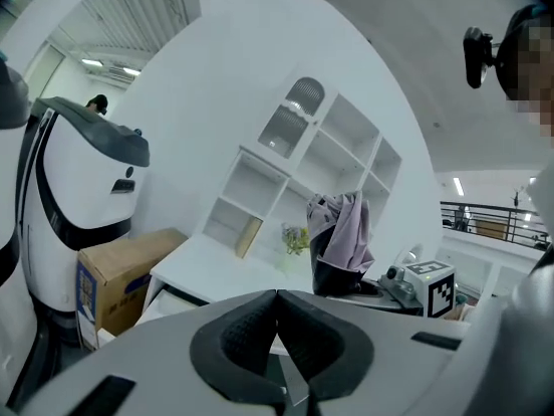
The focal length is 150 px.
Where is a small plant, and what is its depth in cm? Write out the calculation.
Location: (296, 239)
Edges: (296, 226), (296, 253)
Size in pixels = 253 - 226 = 27 px
Real size ≈ 18.1 cm
Distance from the camera = focal length · real size / size in pixels = 150 · 18.1 / 27 = 100.6 cm
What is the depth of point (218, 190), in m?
0.728
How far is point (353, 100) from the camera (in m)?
1.045
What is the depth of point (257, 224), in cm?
79.6
